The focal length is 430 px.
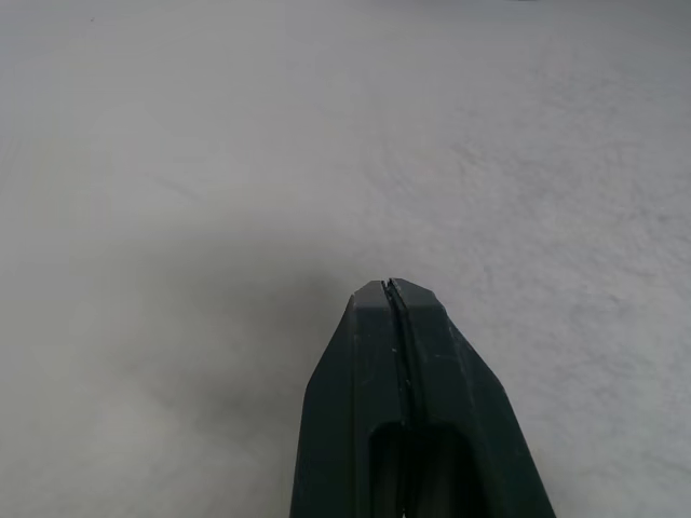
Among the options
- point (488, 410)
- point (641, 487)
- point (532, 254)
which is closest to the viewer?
point (488, 410)

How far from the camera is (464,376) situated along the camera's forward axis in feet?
0.210

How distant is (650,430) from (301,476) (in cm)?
11.6

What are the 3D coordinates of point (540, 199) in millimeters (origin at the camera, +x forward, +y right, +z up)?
(170, 78, 25)

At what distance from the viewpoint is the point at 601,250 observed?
0.156m

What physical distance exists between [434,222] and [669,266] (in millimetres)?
85

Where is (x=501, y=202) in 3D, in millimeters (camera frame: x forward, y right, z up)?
(169, 62, 23)

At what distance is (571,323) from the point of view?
14.0cm

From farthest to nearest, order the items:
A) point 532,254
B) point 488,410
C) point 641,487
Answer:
point 532,254
point 641,487
point 488,410

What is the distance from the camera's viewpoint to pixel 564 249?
15.7cm

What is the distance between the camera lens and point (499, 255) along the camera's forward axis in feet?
0.504

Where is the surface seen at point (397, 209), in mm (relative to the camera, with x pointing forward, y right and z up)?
(170, 21, 20)

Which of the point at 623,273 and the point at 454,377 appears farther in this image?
the point at 623,273

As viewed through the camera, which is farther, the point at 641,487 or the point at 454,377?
the point at 641,487

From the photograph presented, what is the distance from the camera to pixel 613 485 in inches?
4.45

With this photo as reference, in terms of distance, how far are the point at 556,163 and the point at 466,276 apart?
0.076 metres

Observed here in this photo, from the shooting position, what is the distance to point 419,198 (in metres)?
0.173

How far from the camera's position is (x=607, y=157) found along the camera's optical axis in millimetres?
183

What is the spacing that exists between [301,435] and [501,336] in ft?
0.309

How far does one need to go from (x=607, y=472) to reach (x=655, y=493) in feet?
0.040

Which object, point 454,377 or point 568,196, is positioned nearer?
point 454,377

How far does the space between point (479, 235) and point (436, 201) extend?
0.024 metres

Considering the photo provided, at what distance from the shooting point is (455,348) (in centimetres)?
6.7
